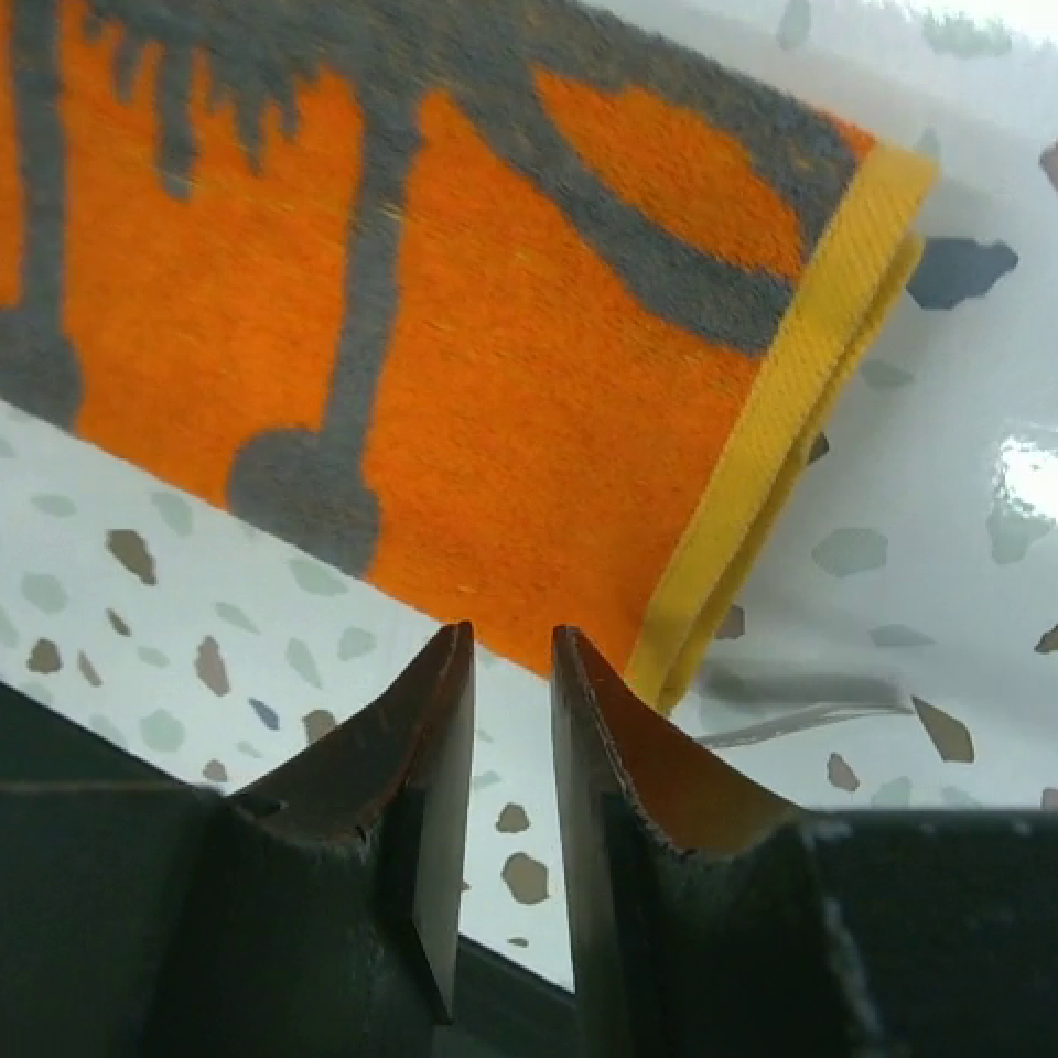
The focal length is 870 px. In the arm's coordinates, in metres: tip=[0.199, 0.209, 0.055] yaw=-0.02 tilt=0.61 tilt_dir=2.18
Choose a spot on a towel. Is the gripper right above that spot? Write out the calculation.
Towel: pixel (488, 296)
Going straight down, the gripper lands at: (572, 573)
Offset right in the picture ≈ -0.018 m
Offset up in the picture ≈ 0.055 m
Picture right, in the arm's axes = (cos(yaw), sin(yaw)) = (cos(-0.02), sin(-0.02)) = (1.000, -0.020)
Picture up, in the arm's axes = (-sin(yaw), cos(yaw)) = (0.020, 1.000)
Move = offset right × picture right + offset up × picture up = -0.018 × (1.000, -0.020) + 0.055 × (0.020, 1.000) = (-0.017, 0.055) m
Goal = tip + move = (0.199, 0.209) + (-0.017, 0.055) = (0.182, 0.264) m
Distance to move = √((-0.017)² + 0.055²) = 0.058 m
Lined up (within 0.02 m)? 0.058 ≥ 0.02, so no
